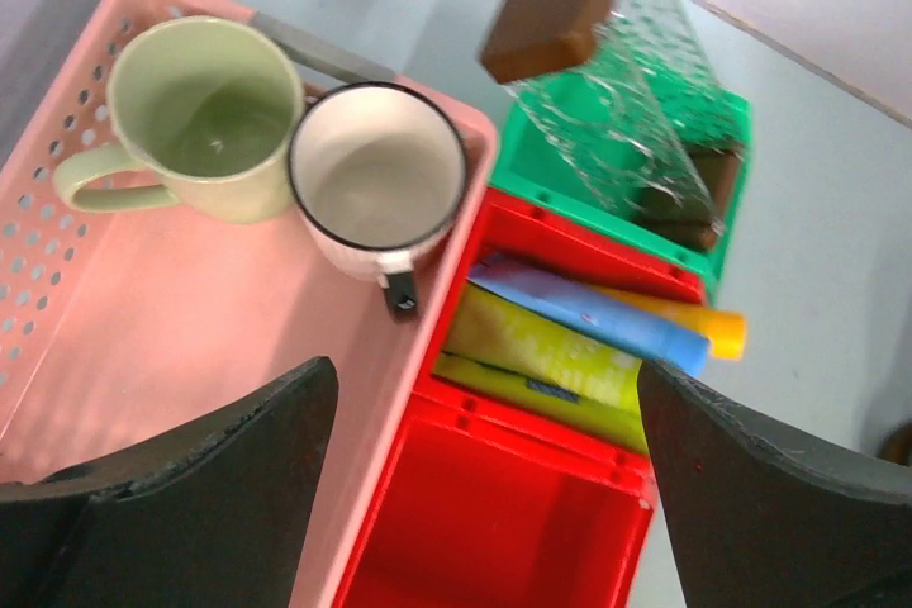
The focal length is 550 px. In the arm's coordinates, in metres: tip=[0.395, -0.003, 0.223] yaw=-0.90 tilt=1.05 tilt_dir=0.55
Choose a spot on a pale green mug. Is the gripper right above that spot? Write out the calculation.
Pale green mug: at (205, 94)
Where the gripper would land: (435, 385)
Gap right in the image ≈ -0.136 m
Gap up in the image ≈ 0.173 m
Image right, in the arm's axes = (cos(yaw), sin(yaw)) = (cos(-0.90), sin(-0.90)) = (0.622, -0.783)
Image up, in the arm's axes = (-sin(yaw), cos(yaw)) = (0.783, 0.622)
Move = gap right * image right + gap up * image up = -0.136 * (0.622, -0.783) + 0.173 * (0.783, 0.622) = (0.051, 0.214) m
New position = tip + move = (0.395, -0.003) + (0.051, 0.214) = (0.446, 0.211) m
Distance to move = sqrt(0.051^2 + 0.214^2) = 0.220 m
Lined up (within 0.02 m)? 0.220 >= 0.02, so no
